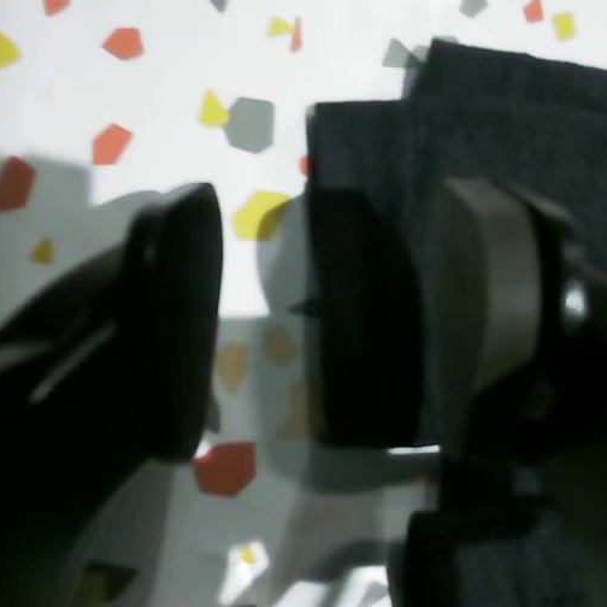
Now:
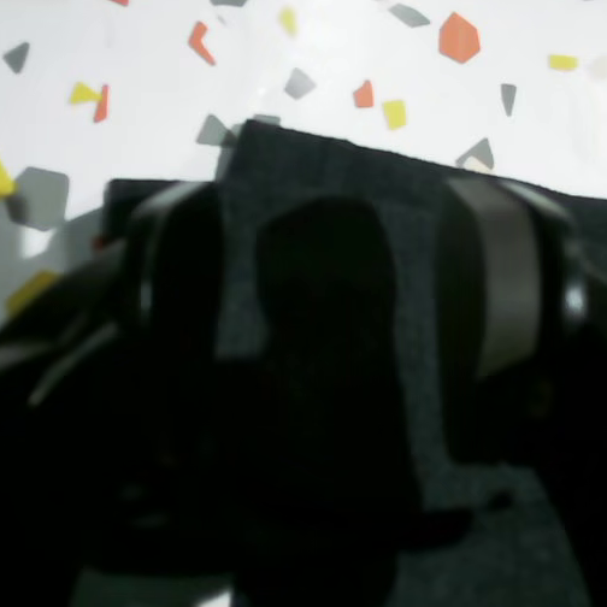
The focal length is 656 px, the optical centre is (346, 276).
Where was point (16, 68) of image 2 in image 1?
[220, 8]
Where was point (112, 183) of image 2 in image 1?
[314, 107]
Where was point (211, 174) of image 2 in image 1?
[398, 93]
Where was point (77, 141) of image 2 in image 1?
[278, 71]
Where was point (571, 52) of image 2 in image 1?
out of view
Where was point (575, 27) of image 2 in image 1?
out of view
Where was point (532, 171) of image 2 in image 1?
out of view
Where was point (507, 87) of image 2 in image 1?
out of view
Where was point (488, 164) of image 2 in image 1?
out of view
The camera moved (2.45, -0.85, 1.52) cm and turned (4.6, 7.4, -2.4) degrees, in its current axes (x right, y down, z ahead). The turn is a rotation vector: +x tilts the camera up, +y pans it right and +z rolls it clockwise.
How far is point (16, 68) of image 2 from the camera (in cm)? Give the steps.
In image 1: (220, 8)
Lens distortion: small
With the camera's turn undone = (220, 8) rotated by (-4.6, -7.4, 2.4) degrees = (145, 53)
Disparity in x = 145 − 16 = 129 px
Pixels from centre = 145 − 346 = -201 px
Depth = (focal length × move right − pixels from centre × move ahead) ÷ disparity = (656 × 2.45 − (-201) × 1.52) ÷ 129 = (1607.2 − (-305.52)) ÷ 129 = 1912.72 ÷ 129 = 14.8 cm
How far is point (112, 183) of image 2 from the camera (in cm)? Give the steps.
In image 1: (314, 107)
Lens distortion: small
With the camera's turn undone = (314, 107) rotated by (-4.6, -7.4, 2.4) degrees = (235, 157)
Disparity in x = 235 − 112 = 123 px
Pixels from centre = 235 − 346 = -111 px
Depth = (focal length × move right − pixels from centre × move ahead) ÷ disparity = (656 × 2.45 − (-111) × 1.52) ÷ 123 = (1607.2 − (-168.72)) ÷ 123 = 1775.92 ÷ 123 = 14.4 cm
